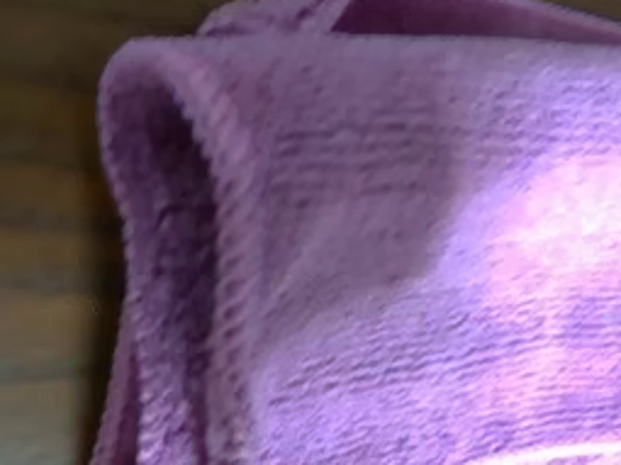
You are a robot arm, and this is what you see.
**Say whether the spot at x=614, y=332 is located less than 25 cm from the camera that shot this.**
Yes.

